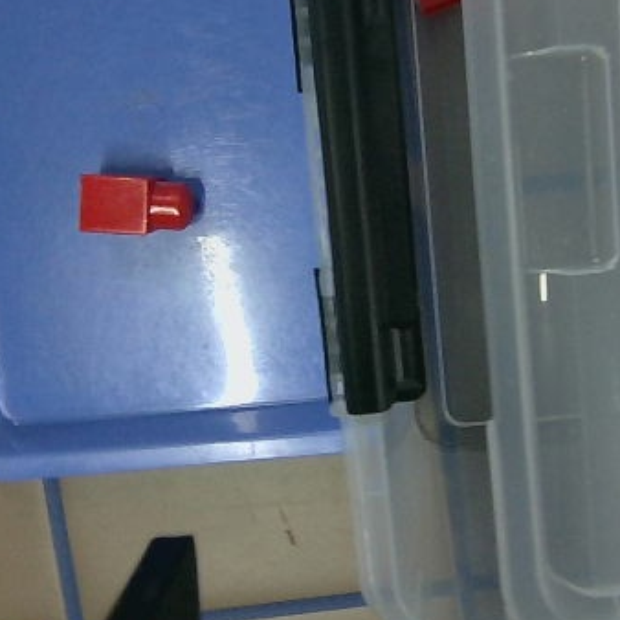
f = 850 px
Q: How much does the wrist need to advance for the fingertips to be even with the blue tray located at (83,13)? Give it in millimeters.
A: approximately 333 millimeters
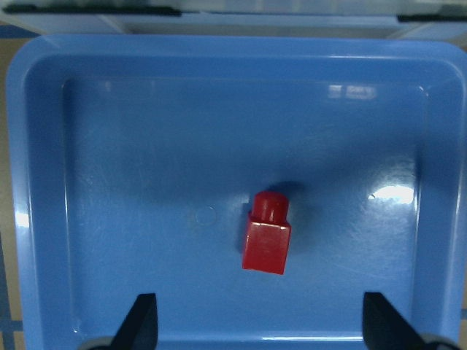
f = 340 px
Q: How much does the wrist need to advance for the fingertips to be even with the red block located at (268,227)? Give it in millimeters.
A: approximately 86 millimeters
